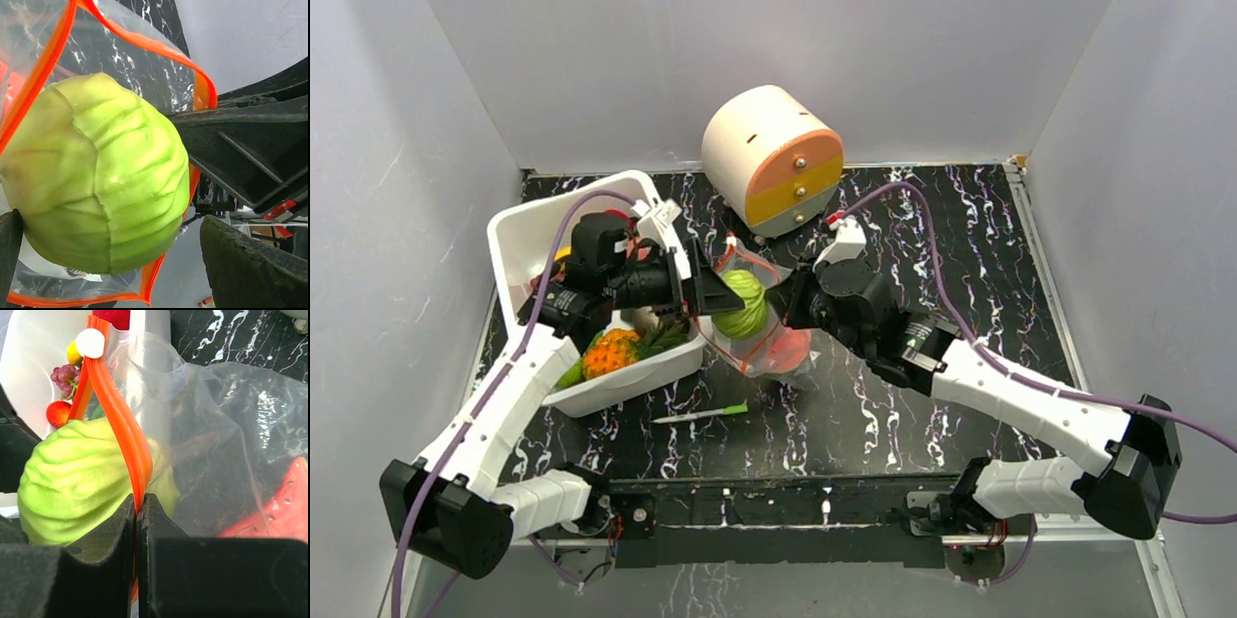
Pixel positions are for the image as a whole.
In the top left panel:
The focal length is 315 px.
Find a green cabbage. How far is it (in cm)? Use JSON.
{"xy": [98, 170], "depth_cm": 12.2}
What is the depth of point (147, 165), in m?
0.128
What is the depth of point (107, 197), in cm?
12.2
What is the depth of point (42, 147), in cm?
12.9
